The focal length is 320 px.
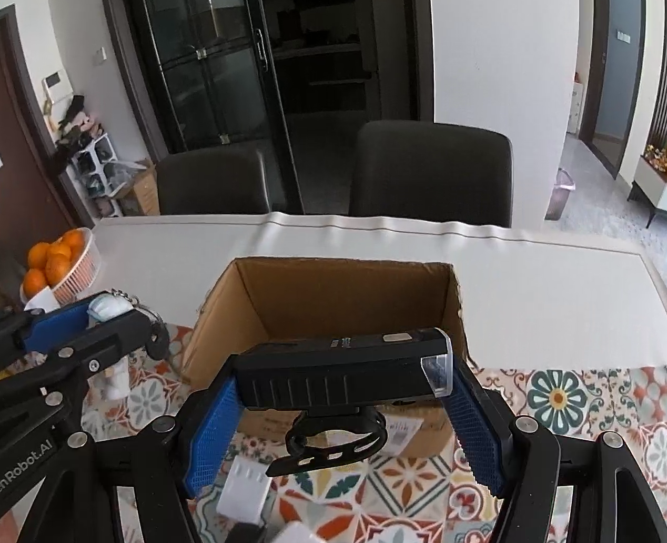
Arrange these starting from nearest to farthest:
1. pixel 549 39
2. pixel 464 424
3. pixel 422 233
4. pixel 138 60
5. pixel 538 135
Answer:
pixel 464 424 → pixel 422 233 → pixel 549 39 → pixel 538 135 → pixel 138 60

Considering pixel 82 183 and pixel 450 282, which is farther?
pixel 82 183

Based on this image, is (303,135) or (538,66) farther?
(303,135)

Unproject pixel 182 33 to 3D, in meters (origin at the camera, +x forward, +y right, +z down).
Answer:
(1.207, -0.794, -1.225)

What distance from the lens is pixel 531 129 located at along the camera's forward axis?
1109 millimetres

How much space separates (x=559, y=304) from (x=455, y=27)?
1094mm

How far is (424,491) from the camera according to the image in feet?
0.920

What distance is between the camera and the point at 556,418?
0.983ft

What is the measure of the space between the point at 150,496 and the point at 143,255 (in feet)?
2.405

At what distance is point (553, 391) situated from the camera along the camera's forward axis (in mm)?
327

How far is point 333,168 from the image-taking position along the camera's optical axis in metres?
2.343

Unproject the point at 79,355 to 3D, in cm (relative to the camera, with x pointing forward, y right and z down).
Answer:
(9.5, -9.9, 3.2)

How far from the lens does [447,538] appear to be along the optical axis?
9.28 inches

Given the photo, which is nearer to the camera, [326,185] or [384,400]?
[384,400]

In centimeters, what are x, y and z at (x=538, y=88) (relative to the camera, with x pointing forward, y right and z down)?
(96.9, 82.5, -75.2)

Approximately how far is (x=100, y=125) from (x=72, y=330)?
2222mm

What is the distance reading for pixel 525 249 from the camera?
509mm

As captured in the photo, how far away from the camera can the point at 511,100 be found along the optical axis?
105.1cm

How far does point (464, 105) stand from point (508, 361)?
1.147 metres

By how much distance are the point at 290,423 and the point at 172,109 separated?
6.185 feet

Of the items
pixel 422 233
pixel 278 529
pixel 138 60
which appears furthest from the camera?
pixel 138 60

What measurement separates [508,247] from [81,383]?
597mm

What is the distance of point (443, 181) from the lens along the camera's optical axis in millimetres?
701
